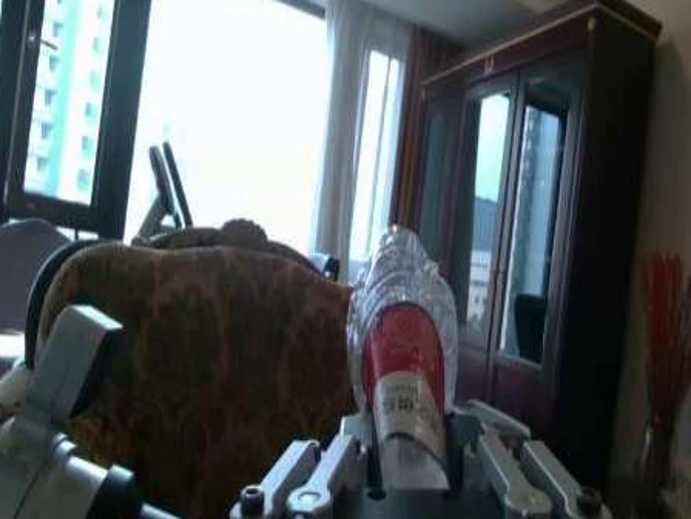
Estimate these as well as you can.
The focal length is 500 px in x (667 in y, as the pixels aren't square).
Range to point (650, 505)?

1.74 m

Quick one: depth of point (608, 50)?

2.18 m

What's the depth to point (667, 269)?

1.93 m

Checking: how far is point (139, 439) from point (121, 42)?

2.47 m

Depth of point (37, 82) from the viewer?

2.97 m

